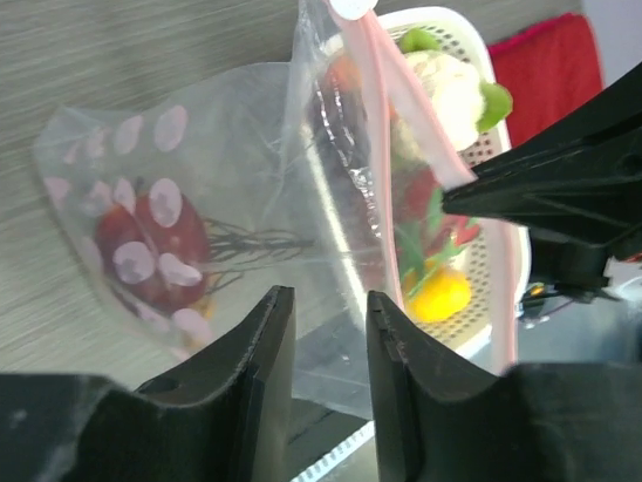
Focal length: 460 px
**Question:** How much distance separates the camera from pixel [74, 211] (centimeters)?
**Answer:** I'd say 38.8 cm.

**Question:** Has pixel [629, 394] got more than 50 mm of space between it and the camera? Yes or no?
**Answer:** no

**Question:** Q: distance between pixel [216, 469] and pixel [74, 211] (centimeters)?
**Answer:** I get 38.3 cm.

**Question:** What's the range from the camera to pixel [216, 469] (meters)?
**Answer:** Roughly 0.060 m.

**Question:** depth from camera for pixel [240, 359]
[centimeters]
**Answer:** Estimated at 8.8 cm.

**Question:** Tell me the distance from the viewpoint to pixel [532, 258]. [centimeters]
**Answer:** It's about 62.6 cm away.

